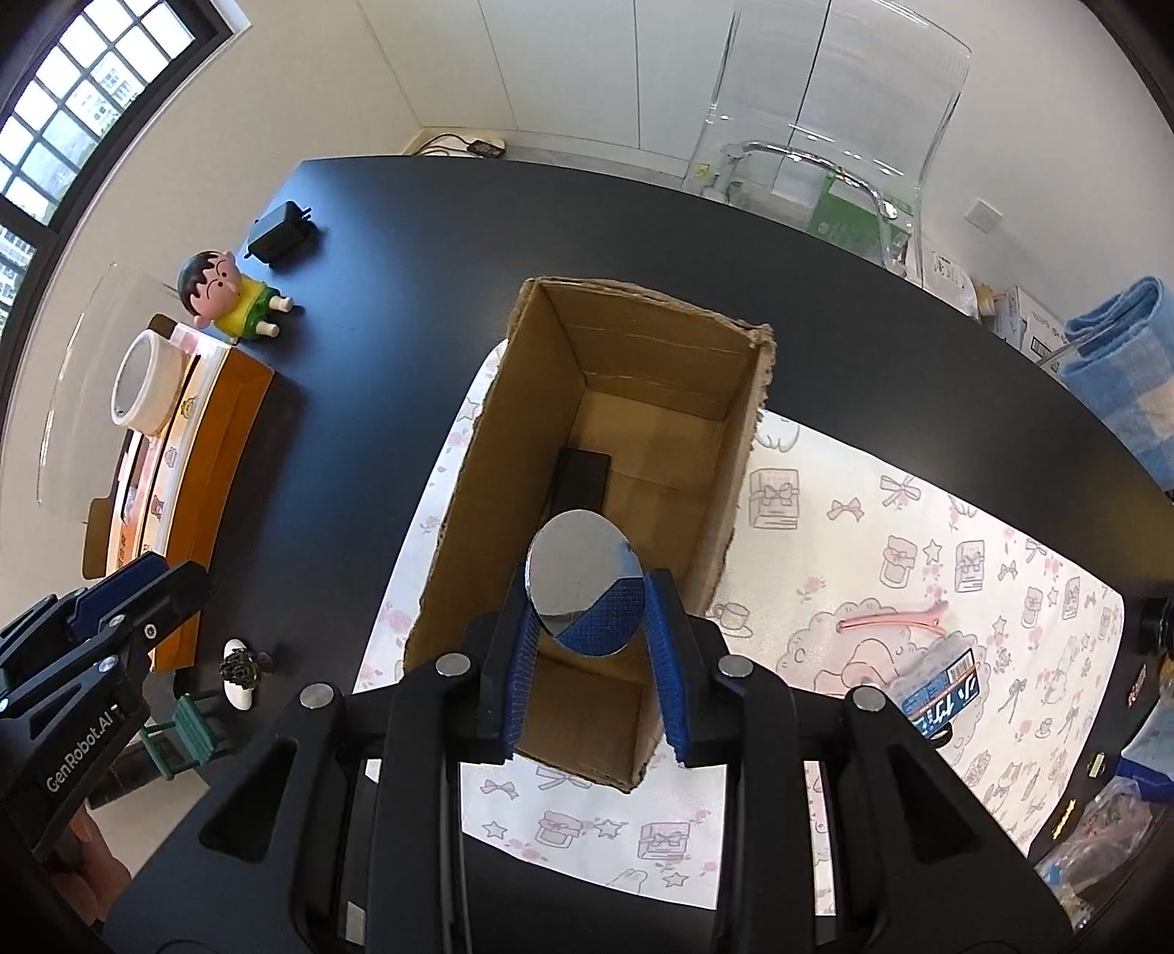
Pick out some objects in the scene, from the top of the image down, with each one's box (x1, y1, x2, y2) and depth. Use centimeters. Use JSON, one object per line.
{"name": "black rectangular object", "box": [247, 201, 315, 264], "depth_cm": 35.2}
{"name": "brown cardboard box", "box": [406, 278, 774, 791], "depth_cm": 26.9}
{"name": "black rectangular object", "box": [549, 448, 611, 518], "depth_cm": 28.6}
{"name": "pink hair clip", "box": [836, 600, 949, 636], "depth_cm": 25.4}
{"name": "blue packaged item", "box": [886, 633, 981, 738], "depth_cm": 21.8}

